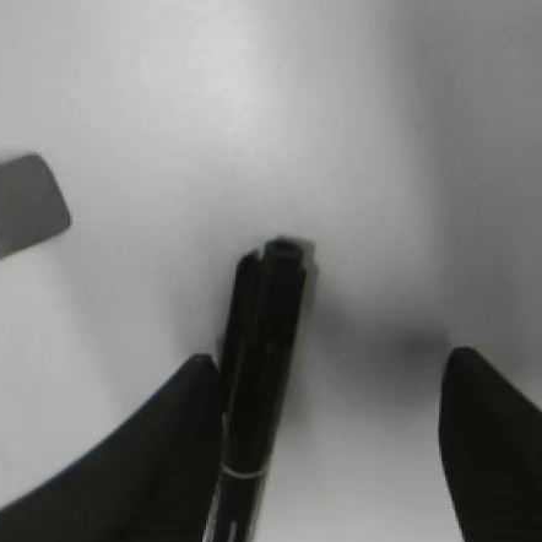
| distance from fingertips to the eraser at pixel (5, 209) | 69 mm |
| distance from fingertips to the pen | 28 mm |
